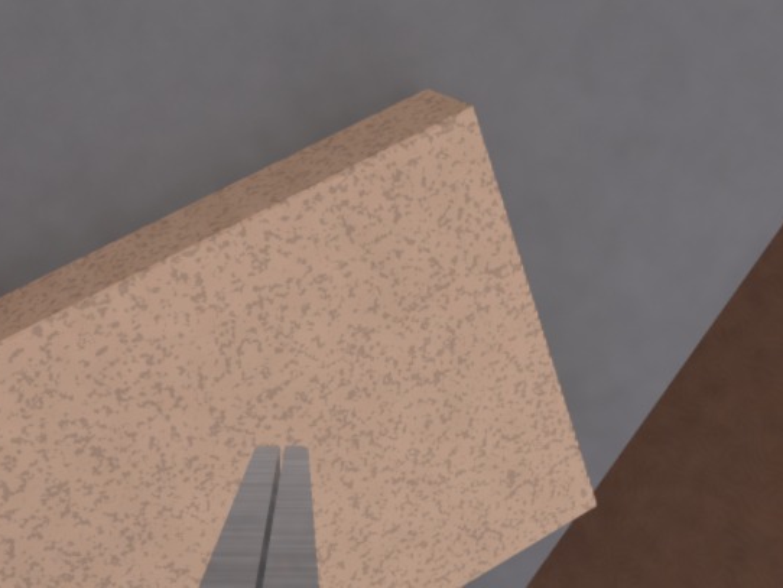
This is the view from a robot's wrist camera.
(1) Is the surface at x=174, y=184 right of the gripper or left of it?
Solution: Left!
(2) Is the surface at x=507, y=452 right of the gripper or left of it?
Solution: Right!
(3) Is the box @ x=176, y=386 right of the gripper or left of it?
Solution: Left!
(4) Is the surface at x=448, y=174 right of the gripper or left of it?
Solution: Right!
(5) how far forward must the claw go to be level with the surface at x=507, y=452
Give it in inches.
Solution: Estimated 4.6 in.
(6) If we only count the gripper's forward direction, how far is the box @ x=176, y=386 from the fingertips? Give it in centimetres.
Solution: Roughly 8.0 cm.
